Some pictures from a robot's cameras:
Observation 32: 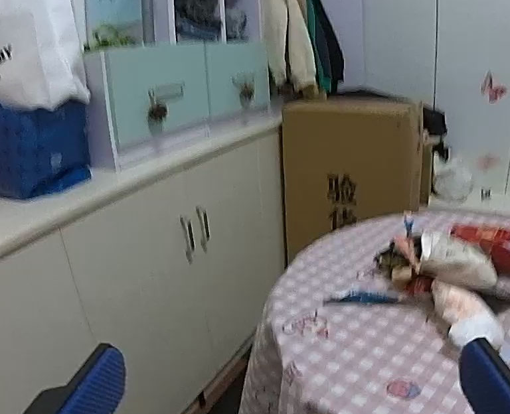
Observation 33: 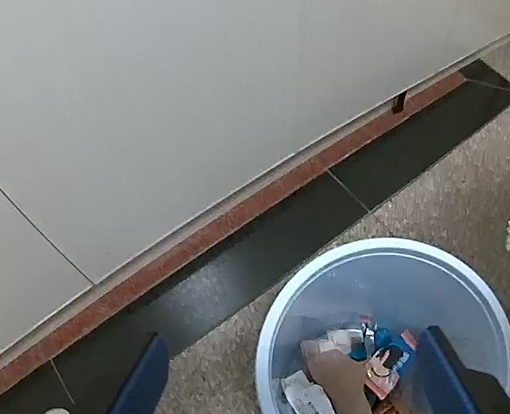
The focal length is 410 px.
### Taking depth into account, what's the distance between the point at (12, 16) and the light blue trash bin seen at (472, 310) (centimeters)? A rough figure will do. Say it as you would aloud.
Forty-eight centimetres.

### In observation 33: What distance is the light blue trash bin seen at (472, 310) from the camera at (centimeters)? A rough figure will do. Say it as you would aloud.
Thirty-six centimetres.

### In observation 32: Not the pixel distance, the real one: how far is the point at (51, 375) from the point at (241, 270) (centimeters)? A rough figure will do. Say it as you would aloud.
Seventy-two centimetres.

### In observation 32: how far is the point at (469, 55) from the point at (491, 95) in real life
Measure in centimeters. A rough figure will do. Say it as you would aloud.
Twenty-one centimetres.

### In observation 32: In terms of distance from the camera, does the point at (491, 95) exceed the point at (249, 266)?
Yes.

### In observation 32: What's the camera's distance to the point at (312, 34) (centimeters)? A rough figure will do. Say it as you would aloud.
One hundred forty-eight centimetres.

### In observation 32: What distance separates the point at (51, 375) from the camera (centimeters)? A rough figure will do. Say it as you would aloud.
Sixty-nine centimetres.

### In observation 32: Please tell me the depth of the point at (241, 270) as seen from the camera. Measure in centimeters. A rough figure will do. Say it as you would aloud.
One hundred thirty centimetres.

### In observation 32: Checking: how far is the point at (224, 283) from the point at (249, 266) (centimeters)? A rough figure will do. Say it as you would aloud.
Fourteen centimetres.

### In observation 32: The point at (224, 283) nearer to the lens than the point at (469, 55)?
Yes.

